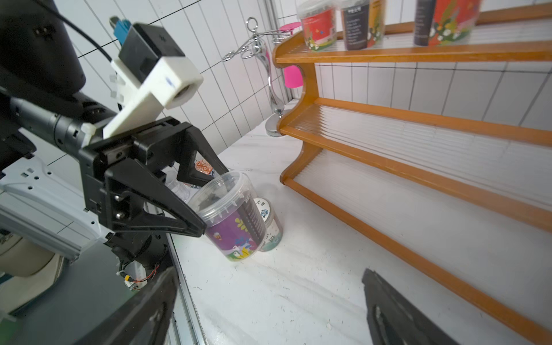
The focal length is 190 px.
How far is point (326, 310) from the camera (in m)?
0.33
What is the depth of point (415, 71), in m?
0.50
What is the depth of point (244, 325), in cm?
35.5
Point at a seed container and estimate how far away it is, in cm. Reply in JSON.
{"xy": [232, 215], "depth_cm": 15.4}
